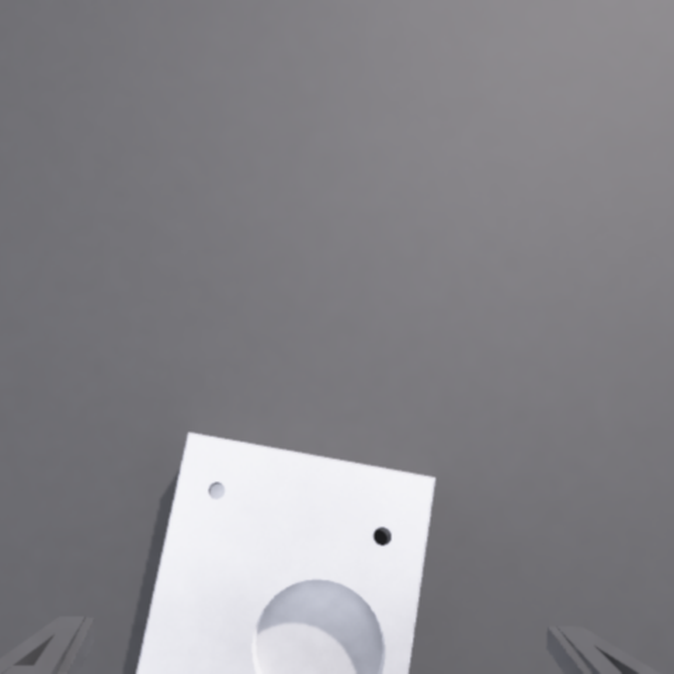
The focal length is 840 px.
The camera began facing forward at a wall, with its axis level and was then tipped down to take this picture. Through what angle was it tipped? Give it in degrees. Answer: 75 deg
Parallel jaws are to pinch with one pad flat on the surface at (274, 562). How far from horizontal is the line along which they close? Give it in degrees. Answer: 90 deg
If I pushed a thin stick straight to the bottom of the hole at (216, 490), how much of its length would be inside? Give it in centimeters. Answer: 0.5 centimeters
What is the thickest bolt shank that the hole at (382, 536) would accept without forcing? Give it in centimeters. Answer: 0.5 centimeters
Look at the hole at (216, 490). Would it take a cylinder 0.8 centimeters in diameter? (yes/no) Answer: No
